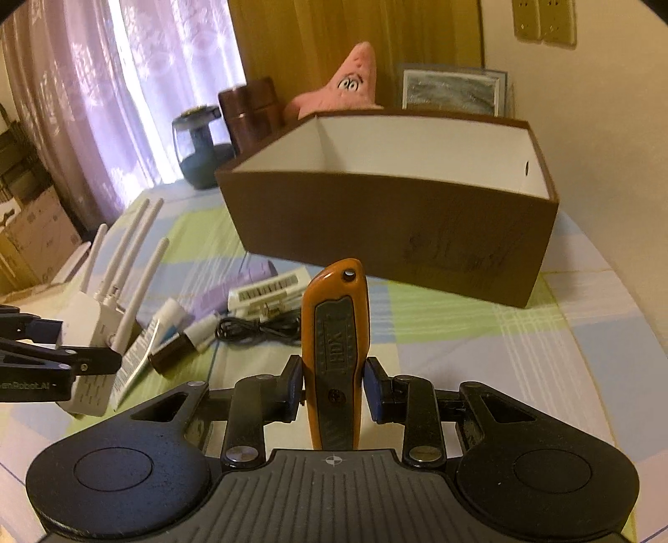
camera-nearest of the grey grip panel seen at <334, 334> and the pink star-shaped plush toy seen at <355, 87>: The grey grip panel.
distance from camera to point <221, 207>: 510 mm.
the copper-brown cylindrical canister seen at <251, 112> distance from the dark green lamp-like jar seen at <201, 146>: 138 mm.
